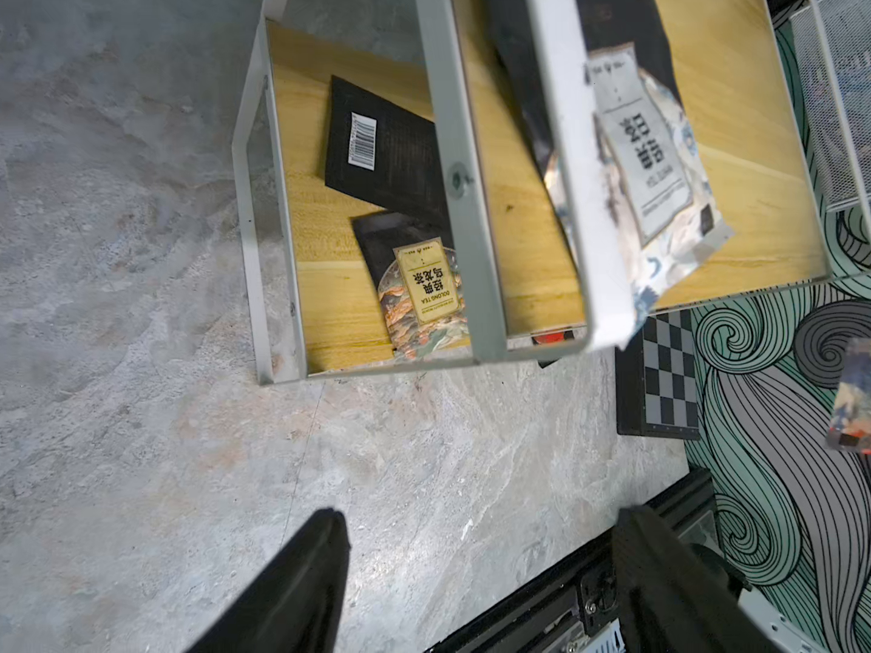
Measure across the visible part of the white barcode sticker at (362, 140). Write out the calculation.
Real span ≈ 3.4 cm
Edge pixels: (360, 167), (365, 116)
Apparent span = √((365 - 360)² + (167 - 116)²) = 51 px
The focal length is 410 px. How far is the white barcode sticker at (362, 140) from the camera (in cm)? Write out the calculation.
Depth = focal length · real span / apparent span = 410 · 3.4 / 51 = 27.3 cm
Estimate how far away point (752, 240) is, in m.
0.191
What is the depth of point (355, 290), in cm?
24.9
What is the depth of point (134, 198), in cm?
31.9
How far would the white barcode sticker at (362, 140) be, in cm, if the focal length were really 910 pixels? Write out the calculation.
Depth = focal length · real span / apparent span = 910 · 3.4 / 51 = 60.7 cm
